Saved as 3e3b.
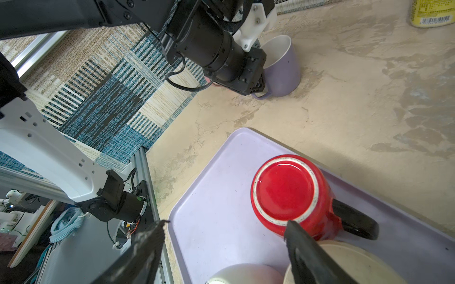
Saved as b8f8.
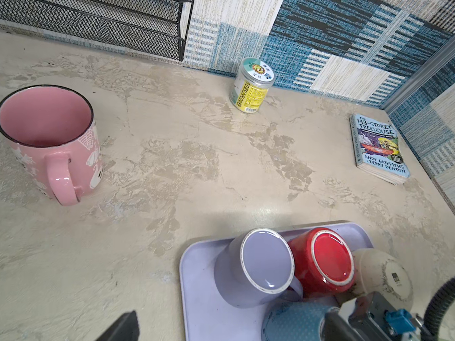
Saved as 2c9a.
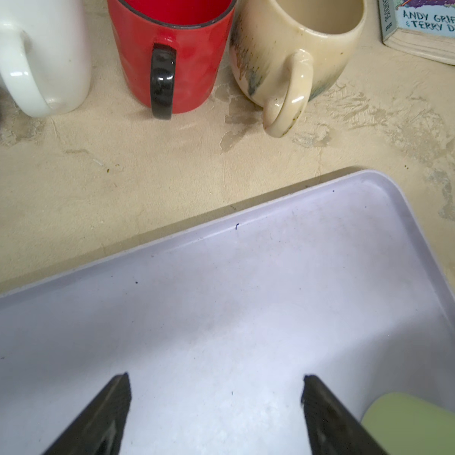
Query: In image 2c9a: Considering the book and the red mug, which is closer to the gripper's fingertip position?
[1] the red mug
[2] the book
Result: [1] the red mug
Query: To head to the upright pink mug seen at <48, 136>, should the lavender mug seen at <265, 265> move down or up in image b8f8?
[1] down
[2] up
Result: [2] up
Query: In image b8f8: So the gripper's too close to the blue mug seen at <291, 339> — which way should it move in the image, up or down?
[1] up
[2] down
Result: [1] up
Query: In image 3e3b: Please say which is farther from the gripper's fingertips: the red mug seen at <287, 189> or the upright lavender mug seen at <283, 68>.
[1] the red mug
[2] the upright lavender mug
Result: [2] the upright lavender mug
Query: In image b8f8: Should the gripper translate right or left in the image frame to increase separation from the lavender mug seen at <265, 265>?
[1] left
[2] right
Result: [1] left
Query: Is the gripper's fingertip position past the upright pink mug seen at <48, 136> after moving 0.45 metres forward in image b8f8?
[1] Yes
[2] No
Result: [1] Yes
